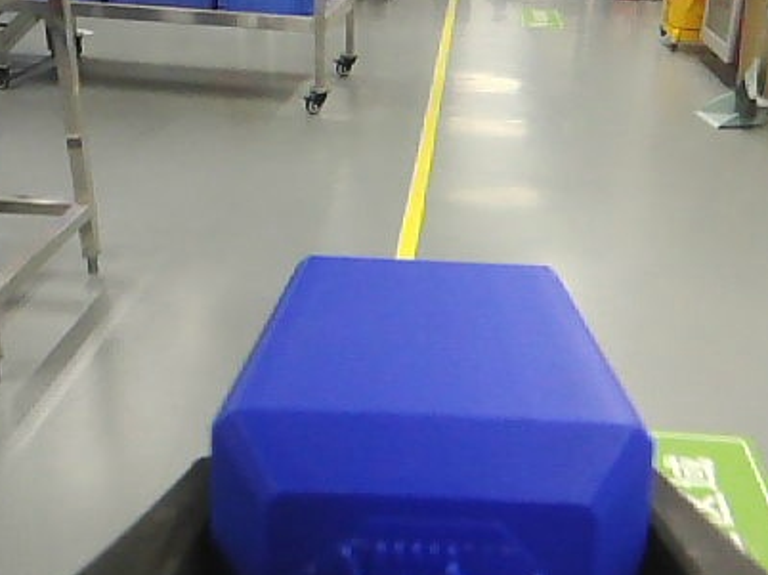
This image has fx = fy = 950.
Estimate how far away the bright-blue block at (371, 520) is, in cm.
9.7
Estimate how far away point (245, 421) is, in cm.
9.6
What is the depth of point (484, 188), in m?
3.246
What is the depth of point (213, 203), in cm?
299.4
